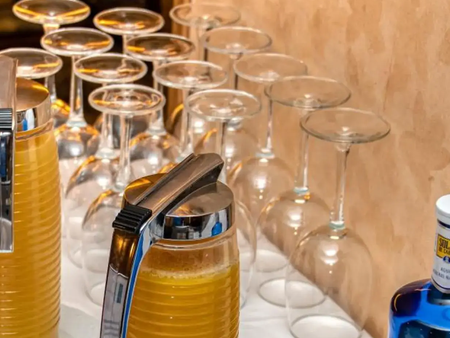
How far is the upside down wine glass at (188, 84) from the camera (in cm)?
128.9
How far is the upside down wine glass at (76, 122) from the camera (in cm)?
142.6
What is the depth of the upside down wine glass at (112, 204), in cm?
128.7
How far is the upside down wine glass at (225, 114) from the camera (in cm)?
121.0
